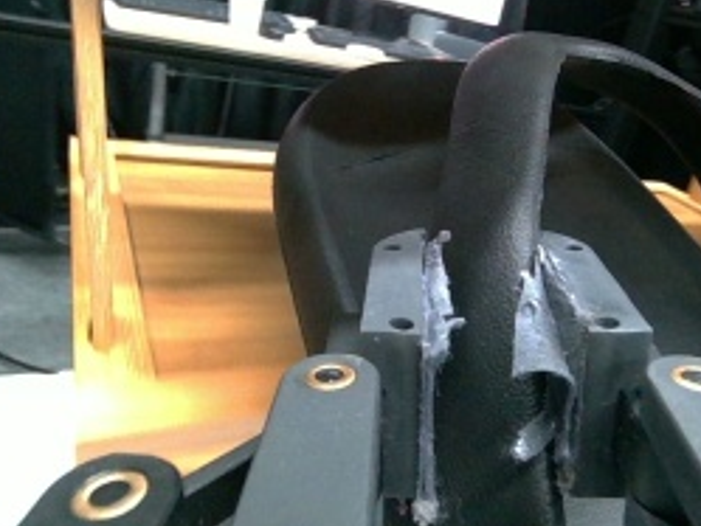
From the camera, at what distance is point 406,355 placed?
78 millimetres

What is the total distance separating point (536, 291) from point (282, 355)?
0.405 feet

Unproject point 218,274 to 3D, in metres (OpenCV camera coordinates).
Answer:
(-0.050, 0.004, 0.243)

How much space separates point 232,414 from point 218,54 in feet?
3.624

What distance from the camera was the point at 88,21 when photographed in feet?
0.857

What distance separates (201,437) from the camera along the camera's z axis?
16.6 centimetres

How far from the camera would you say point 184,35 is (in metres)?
1.251

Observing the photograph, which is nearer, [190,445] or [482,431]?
[482,431]

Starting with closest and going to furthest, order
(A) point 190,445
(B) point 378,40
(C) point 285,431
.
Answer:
(C) point 285,431, (A) point 190,445, (B) point 378,40

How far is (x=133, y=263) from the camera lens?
235mm

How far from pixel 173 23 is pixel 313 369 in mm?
1418

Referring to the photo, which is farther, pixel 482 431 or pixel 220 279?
pixel 220 279

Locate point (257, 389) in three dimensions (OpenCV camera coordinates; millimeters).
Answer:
(-26, 37, 183)

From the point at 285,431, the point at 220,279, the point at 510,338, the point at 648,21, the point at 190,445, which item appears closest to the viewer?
the point at 285,431

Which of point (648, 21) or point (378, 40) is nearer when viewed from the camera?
point (648, 21)

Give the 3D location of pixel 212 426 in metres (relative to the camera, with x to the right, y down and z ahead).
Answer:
(-0.036, 0.043, 0.167)

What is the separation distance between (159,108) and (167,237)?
60.88 inches

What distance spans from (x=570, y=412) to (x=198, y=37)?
129.4cm

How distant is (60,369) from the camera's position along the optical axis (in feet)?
4.673

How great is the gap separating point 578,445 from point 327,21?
2282 mm

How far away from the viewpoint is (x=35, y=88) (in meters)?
1.537

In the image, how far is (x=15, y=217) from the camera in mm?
1734

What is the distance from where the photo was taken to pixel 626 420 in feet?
0.243
